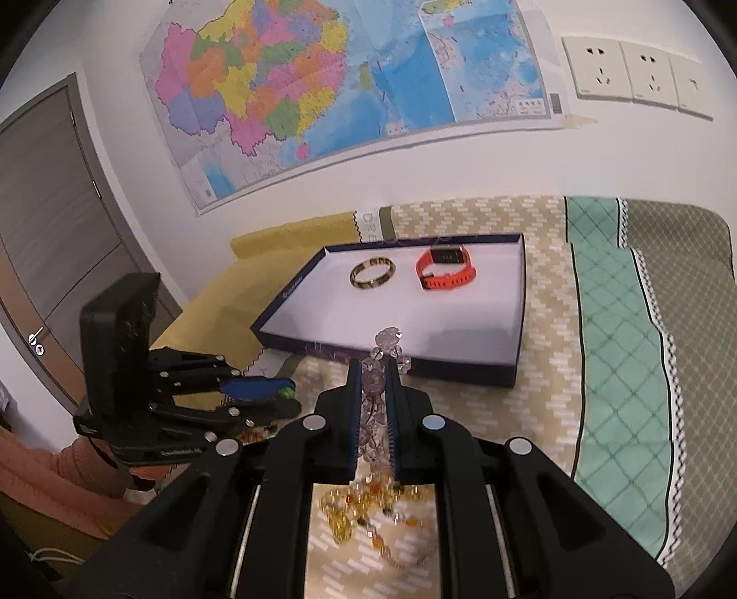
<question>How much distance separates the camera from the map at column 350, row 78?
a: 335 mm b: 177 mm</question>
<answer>a</answer>
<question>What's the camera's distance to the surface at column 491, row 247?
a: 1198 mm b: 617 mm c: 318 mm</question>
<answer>c</answer>
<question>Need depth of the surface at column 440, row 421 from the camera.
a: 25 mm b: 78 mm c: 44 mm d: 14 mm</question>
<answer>b</answer>
